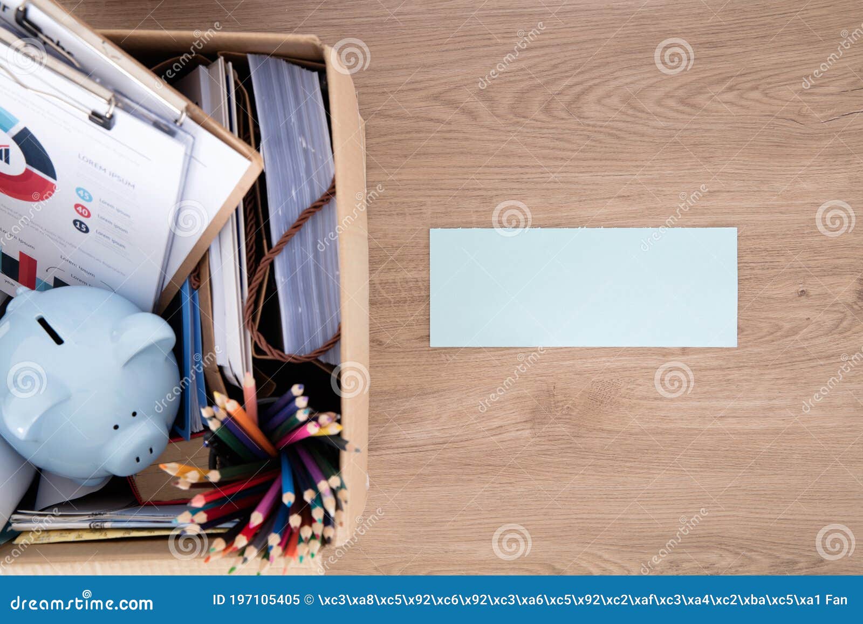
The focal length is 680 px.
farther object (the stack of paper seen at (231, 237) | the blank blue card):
blank blue card
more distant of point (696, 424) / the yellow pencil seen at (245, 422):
point (696, 424)
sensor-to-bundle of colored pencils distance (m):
0.523
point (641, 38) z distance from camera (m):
0.673
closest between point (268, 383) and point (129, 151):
point (129, 151)
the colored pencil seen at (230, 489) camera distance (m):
0.502
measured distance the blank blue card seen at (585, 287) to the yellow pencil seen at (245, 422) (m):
0.360
